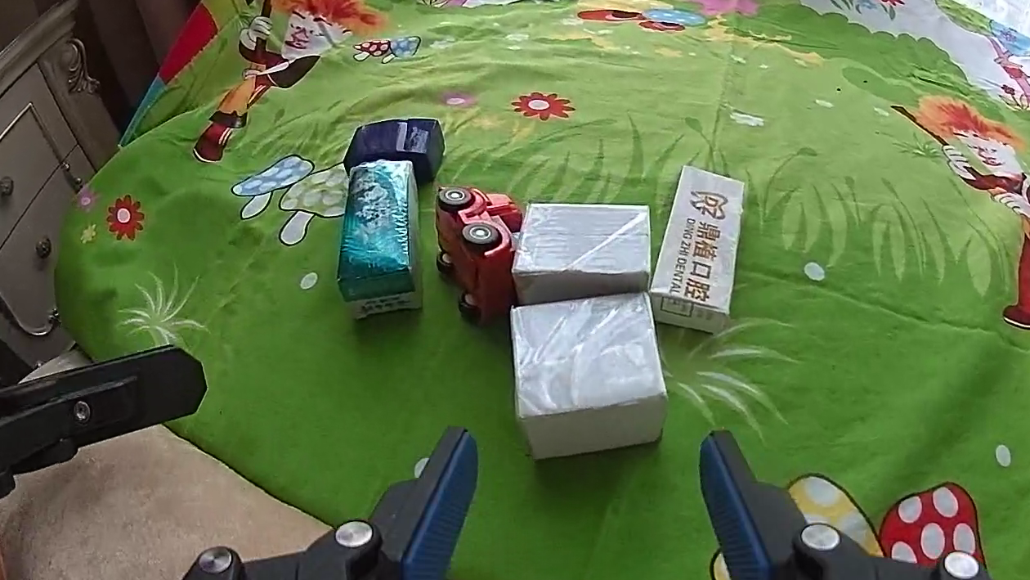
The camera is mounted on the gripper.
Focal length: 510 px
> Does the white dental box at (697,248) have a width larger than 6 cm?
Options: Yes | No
No
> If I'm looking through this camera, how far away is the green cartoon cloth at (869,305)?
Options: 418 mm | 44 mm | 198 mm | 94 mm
198 mm
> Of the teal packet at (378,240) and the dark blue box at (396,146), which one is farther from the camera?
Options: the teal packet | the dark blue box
the dark blue box
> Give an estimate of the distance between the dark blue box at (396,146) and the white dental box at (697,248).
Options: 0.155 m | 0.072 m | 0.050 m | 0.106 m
0.155 m
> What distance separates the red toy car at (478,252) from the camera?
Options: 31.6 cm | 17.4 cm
17.4 cm
